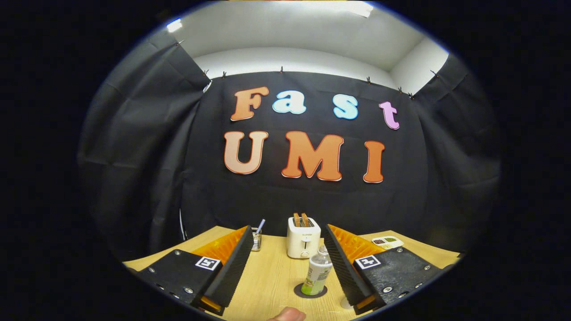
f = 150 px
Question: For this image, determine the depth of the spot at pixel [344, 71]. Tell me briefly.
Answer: Depth: 1168 mm.

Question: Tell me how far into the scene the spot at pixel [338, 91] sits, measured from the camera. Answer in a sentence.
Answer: It's 919 mm away.

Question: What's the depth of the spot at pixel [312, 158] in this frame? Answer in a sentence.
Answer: It's 796 mm away.

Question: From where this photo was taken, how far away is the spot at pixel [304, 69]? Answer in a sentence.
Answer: It's roughly 1111 mm from the lens.

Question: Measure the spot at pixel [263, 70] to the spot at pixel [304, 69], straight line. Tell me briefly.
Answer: Best guess: 389 mm.

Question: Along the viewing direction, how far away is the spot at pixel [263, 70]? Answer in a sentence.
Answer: It's roughly 1111 mm from the lens.

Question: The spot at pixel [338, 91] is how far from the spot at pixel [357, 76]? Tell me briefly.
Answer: About 637 mm, straight-line.

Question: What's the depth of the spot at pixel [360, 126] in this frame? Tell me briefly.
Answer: Estimated at 846 mm.

